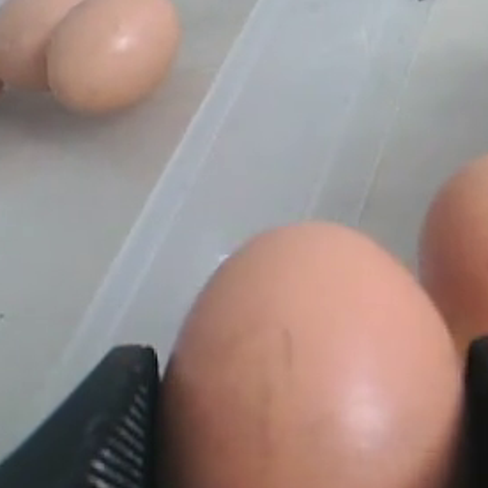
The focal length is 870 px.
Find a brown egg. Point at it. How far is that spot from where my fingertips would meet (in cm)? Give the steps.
Where the fingertips would meet: pixel (311, 410), depth ≈ 12.0 cm
Brown egg: pixel (312, 391), depth ≈ 9.2 cm
Ahead = object depth - fingertip depth = 9.2 - 12.0 = -2.8 cm
Right of the fingertips ≈ 0.0 cm
Down from the fingertips ≈ -1.0 cm
Total distance = √(ahead² + right² + down²) = √((-2.8)² + 0.0² + (-1.0)²) = 3.0 cm
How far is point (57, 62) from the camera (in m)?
0.32
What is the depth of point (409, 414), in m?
0.09
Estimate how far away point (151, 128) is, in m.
0.34
